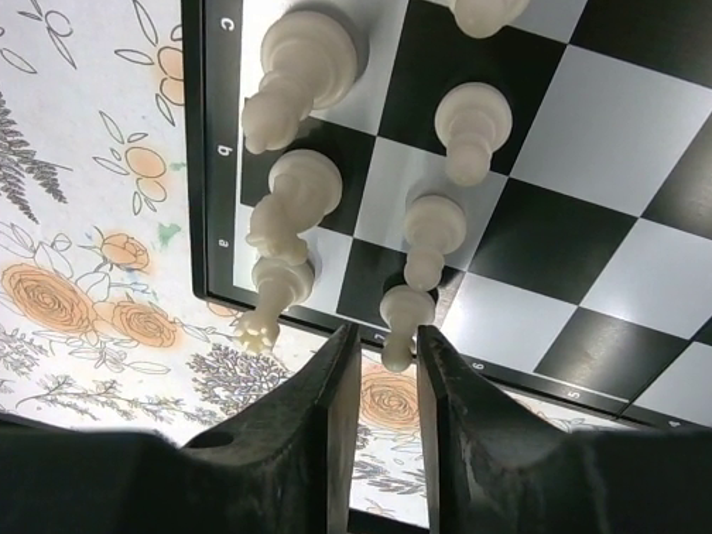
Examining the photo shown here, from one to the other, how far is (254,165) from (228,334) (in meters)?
0.097

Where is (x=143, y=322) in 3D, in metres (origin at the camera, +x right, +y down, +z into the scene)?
(-0.085, 0.022, 0.227)

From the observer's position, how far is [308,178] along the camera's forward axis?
0.129 meters

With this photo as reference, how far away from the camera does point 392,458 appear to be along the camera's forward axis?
0.831ft

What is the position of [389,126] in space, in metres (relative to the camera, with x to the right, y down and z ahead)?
(0.008, -0.032, 0.124)

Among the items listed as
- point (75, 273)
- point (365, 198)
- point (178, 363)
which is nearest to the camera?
point (365, 198)

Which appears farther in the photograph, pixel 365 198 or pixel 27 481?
pixel 365 198

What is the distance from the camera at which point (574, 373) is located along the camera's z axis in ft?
0.535

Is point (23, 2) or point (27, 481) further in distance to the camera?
point (23, 2)

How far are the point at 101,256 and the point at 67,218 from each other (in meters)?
0.018

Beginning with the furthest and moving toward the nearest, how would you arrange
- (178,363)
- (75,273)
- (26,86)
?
(178,363)
(75,273)
(26,86)

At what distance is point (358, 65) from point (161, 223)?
101 millimetres

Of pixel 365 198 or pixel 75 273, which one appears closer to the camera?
pixel 365 198

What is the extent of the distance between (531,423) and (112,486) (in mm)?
63

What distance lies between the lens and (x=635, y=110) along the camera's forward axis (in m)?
0.107

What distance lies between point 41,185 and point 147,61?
70mm

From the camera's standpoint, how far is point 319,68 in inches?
4.21

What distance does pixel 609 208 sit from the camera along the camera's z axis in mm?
123

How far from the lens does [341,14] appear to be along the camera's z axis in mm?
110

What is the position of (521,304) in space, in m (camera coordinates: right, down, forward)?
(0.046, 0.010, 0.150)

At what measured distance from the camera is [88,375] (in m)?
0.266

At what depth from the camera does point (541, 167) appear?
12.1 cm

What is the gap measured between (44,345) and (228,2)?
0.204 m
